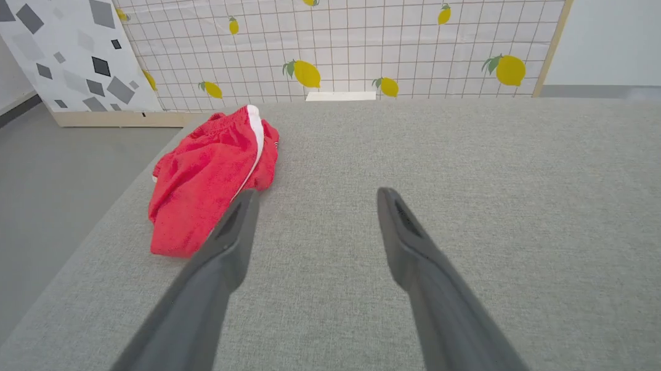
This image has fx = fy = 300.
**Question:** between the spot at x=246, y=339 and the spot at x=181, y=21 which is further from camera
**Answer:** the spot at x=181, y=21

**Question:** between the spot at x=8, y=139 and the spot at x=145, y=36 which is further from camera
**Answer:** the spot at x=8, y=139

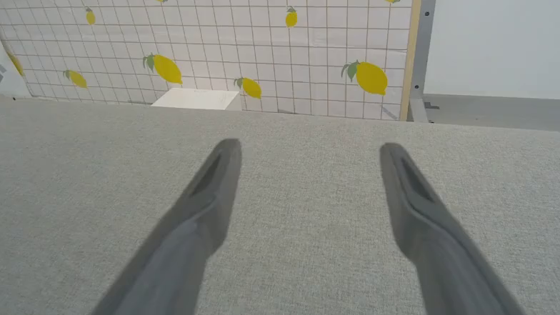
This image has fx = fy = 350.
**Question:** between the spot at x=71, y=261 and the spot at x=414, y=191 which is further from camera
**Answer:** the spot at x=71, y=261

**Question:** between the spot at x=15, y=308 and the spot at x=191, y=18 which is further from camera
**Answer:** the spot at x=191, y=18

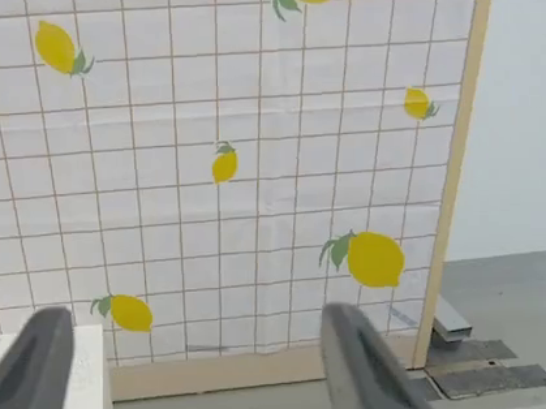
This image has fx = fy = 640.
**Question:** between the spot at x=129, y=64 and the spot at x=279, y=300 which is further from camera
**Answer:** the spot at x=279, y=300

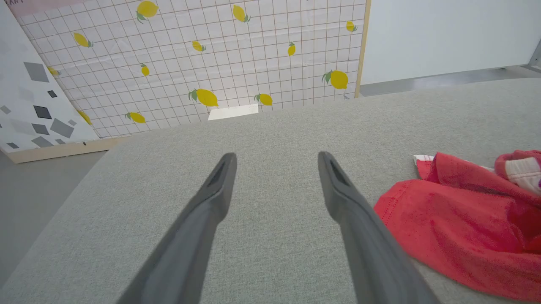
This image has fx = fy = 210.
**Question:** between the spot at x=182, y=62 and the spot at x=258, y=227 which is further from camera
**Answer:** the spot at x=182, y=62

